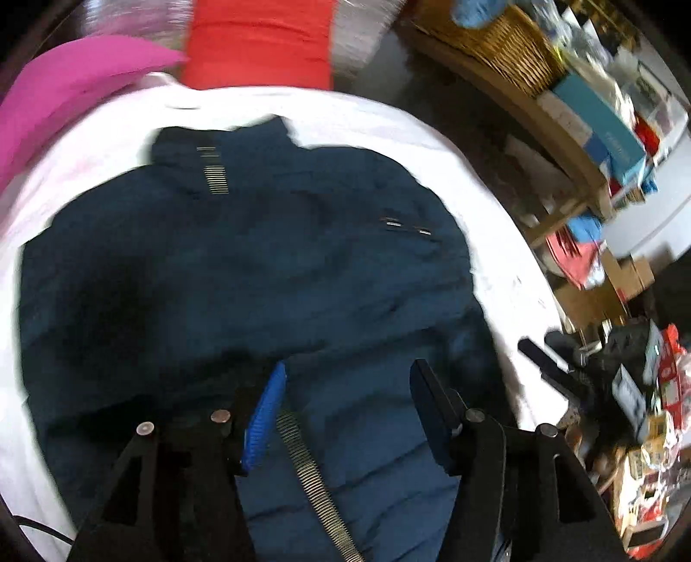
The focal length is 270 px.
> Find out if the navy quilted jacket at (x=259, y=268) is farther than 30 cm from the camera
No
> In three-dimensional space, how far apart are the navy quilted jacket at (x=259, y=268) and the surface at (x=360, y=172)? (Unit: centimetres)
Roughly 17.3 cm
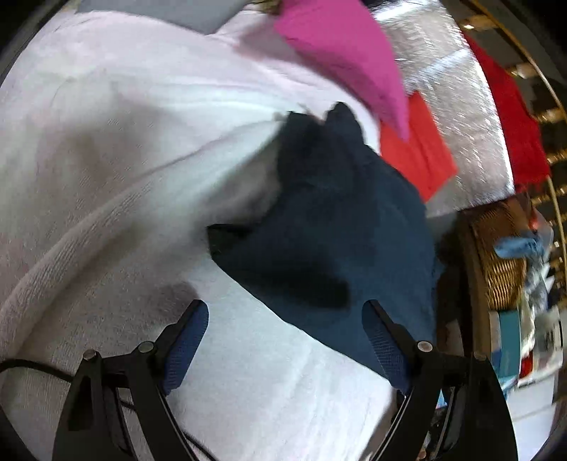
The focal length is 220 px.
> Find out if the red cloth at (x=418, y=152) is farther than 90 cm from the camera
No
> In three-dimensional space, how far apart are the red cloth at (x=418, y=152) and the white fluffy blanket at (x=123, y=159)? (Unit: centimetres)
Roughly 83.6 cm
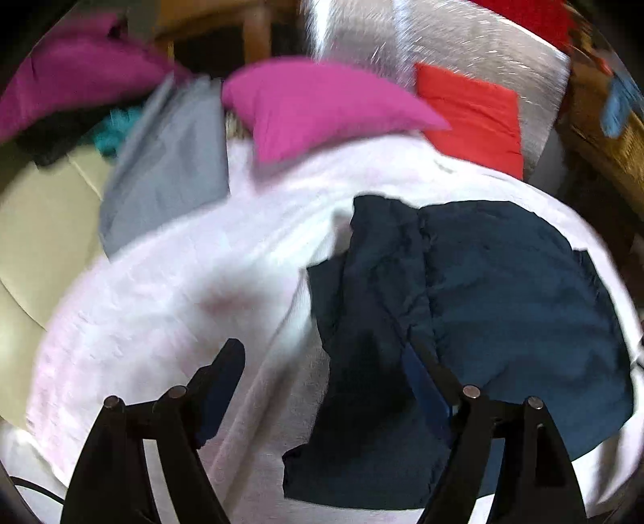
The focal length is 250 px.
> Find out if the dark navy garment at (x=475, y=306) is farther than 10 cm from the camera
Yes
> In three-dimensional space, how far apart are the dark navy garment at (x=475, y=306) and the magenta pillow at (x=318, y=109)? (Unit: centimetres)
Roughly 33.2 cm
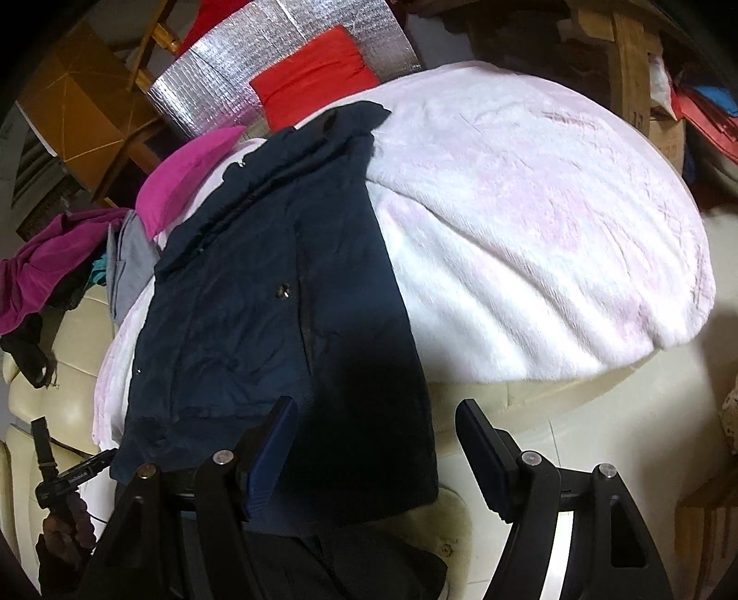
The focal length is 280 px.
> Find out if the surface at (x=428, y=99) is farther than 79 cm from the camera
No
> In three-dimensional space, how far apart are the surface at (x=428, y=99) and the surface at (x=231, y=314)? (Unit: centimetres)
Roughly 43.6 cm
